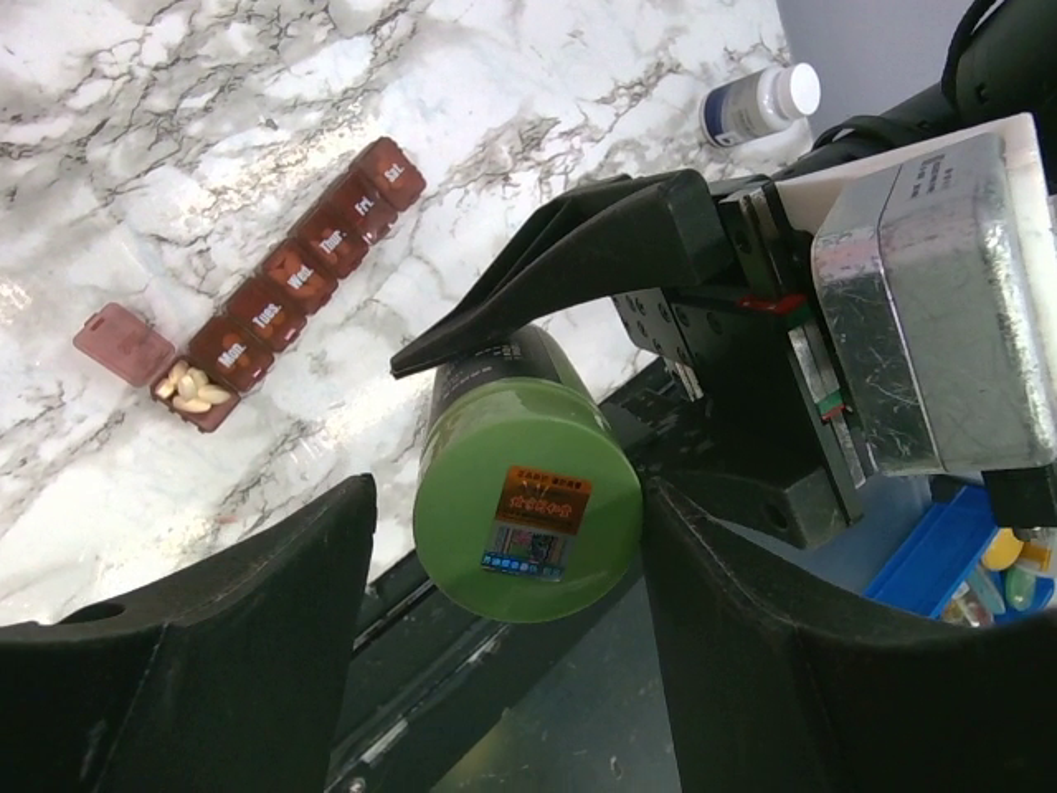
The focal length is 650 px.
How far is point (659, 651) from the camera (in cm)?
12.4
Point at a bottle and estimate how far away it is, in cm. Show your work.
Pixel: (526, 521)
Edge pixels: (417, 542), (609, 432)
Apparent size = √((609 − 417)² + (542 − 432)²) = 221 px
Physical size ≈ 4.7 cm
Depth = focal length × physical size / apparent size = 650 × 4.7 / 221 = 13.8 cm
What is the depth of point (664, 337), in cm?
20.3
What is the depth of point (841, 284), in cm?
8.9
